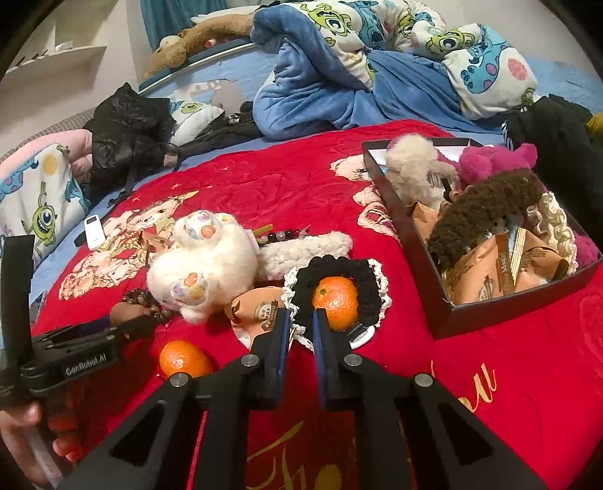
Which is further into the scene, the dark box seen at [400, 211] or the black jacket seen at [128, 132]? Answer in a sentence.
For the dark box seen at [400, 211] versus the black jacket seen at [128, 132], the deeper object is the black jacket.
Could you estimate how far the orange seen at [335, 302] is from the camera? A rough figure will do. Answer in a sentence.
The range from the camera to the orange seen at [335, 302] is 13 cm.
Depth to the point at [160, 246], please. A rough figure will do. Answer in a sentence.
The point at [160, 246] lies at roughly 22 cm from the camera.
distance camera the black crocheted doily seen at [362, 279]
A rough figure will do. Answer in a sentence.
The black crocheted doily seen at [362, 279] appears at a camera distance of 15 cm.
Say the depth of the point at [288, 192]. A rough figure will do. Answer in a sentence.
The image puts the point at [288, 192] at a depth of 33 cm.
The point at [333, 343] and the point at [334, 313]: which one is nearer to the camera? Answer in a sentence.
Depth-wise, of the point at [333, 343] and the point at [334, 313], the nearer is the point at [333, 343].
